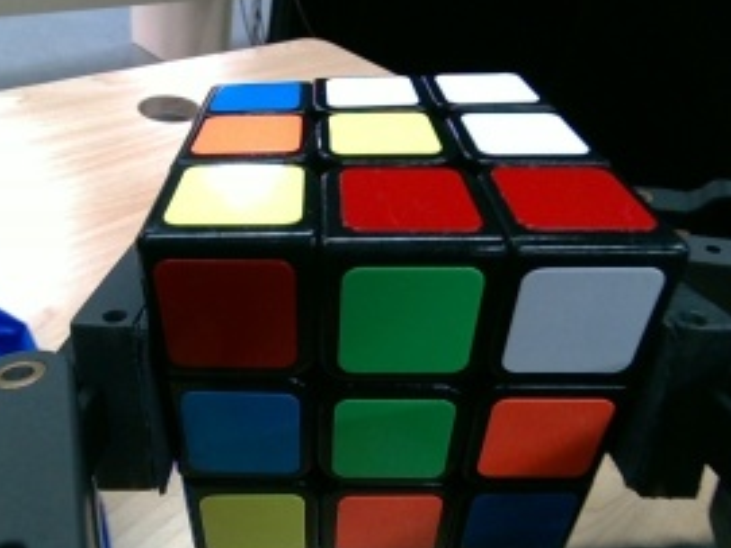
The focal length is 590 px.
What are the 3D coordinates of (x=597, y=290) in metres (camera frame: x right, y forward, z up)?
(0.027, 0.070, -0.002)

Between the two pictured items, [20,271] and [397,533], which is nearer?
[397,533]

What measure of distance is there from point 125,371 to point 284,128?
0.138ft

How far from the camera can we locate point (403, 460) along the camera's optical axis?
0.09m

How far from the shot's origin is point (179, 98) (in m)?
0.47

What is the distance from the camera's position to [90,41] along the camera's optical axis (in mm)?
2117

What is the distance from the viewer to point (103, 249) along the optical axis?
31.1 centimetres

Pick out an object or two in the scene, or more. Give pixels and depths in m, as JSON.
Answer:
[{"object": "cube", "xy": [403, 322], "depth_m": 0.072}]

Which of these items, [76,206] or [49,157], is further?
[49,157]

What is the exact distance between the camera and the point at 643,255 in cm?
6.9

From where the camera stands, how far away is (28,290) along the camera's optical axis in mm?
276

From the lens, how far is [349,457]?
0.276ft

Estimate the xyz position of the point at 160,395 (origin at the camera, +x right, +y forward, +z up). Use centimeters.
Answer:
(-2.8, 7.7, -1.6)

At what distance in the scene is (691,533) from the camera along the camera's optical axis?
255 mm

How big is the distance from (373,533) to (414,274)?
1.86 inches

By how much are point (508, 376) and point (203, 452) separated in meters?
0.04

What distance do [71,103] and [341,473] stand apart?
0.44 metres

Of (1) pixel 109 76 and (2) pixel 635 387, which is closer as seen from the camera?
(2) pixel 635 387
